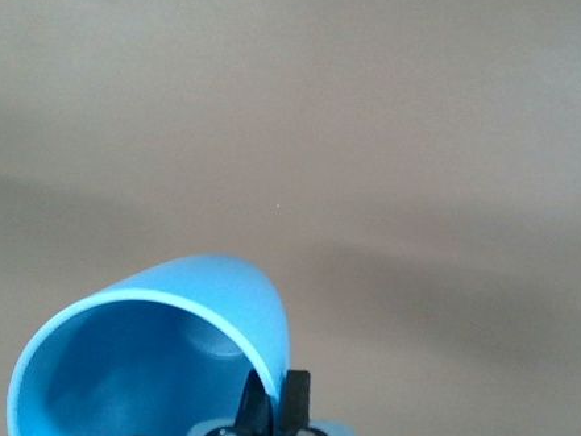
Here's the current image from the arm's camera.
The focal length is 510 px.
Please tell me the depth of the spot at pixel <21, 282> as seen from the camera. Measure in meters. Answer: 0.49 m
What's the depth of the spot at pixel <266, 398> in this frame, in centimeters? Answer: 14 cm
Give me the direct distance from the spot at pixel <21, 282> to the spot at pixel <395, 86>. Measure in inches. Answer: 15 in
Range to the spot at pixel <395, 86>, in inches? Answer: 16 in
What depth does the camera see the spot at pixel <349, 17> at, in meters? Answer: 0.41 m
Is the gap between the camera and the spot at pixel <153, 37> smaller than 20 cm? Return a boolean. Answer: false
